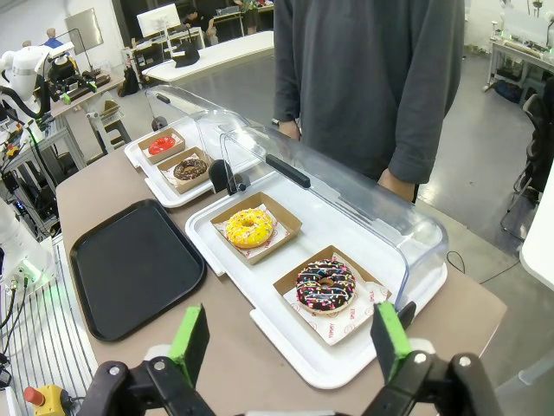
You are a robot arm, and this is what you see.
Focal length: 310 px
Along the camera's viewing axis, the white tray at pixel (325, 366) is 0.401 m out.
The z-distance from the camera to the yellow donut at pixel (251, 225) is 0.602 m.
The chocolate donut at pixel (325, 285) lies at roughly 0.468 m from the camera.
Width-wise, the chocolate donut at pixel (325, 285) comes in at 0.090 m.
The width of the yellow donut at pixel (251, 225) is 0.088 m.
